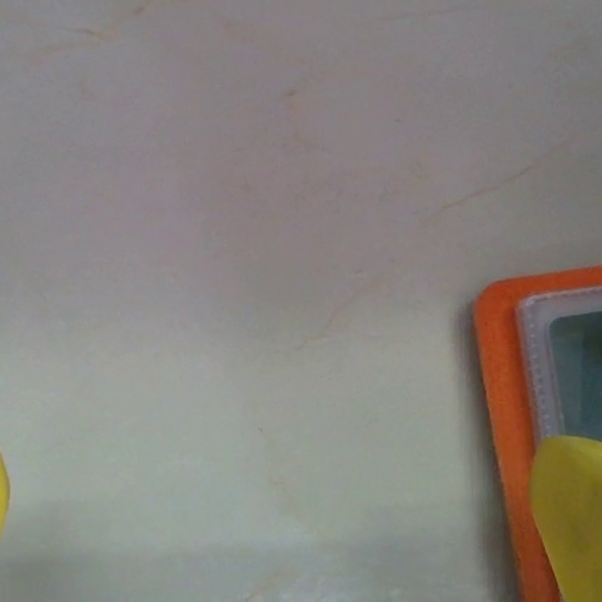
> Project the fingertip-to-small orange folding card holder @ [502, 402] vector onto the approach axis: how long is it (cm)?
3.2
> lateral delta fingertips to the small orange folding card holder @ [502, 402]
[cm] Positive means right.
+5.4
